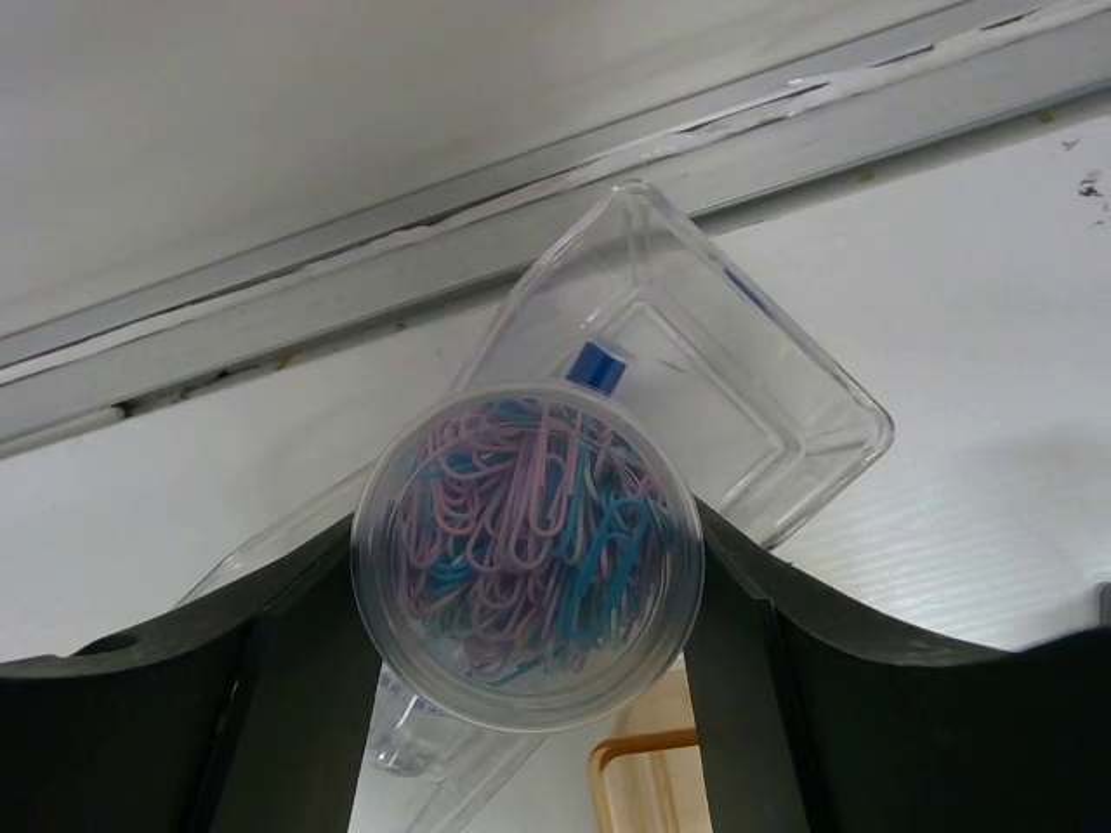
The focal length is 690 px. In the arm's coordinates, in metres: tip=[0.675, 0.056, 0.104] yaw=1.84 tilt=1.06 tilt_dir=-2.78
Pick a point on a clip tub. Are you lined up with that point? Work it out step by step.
Clip tub: at (525, 556)
Going straight down, the gripper lands at: (534, 510)
Error right in the image ≈ 0.005 m
Error up in the image ≈ -0.010 m
Image right, in the arm's axes = (cos(yaw), sin(yaw)) = (cos(1.84), sin(1.84)) = (-0.266, 0.964)
Image up, in the arm's axes = (-sin(yaw), cos(yaw)) = (-0.964, -0.266)
Move = error right × image right + error up × image up = 0.005 × (-0.266, 0.964) + (-0.010) × (-0.964, -0.266) = (0.008, 0.007) m
New position = tip + move = (0.675, 0.056) + (0.008, 0.007) = (0.683, 0.063) m
Distance to move = √(0.008² + 0.007²) = 0.011 m
Lined up (within 0.02 m)? 0.011 < 0.02, so yes
